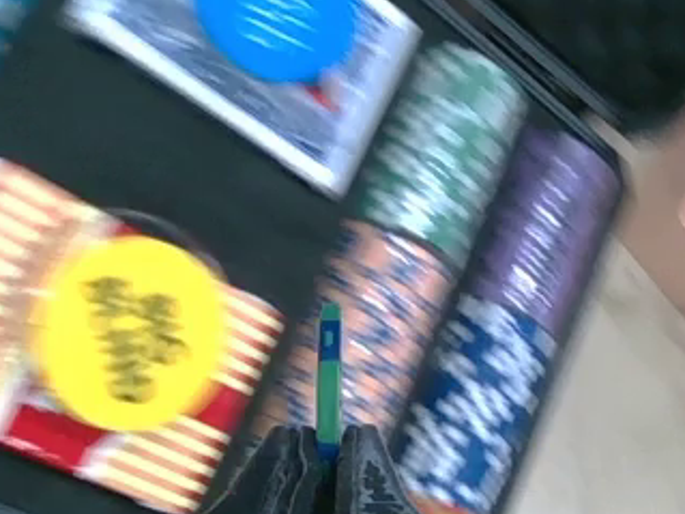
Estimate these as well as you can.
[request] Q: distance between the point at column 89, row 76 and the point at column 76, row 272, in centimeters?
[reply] It comes to 5.8 centimeters.
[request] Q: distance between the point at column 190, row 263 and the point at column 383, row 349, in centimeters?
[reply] It comes to 7.0 centimeters.
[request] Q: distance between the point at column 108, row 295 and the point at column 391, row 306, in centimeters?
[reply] It comes to 9.0 centimeters.
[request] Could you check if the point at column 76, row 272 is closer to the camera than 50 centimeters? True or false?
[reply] True
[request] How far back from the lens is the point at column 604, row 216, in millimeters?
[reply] I'd estimate 341 millimeters.
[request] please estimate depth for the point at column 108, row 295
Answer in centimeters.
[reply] It's 23.1 centimeters away.
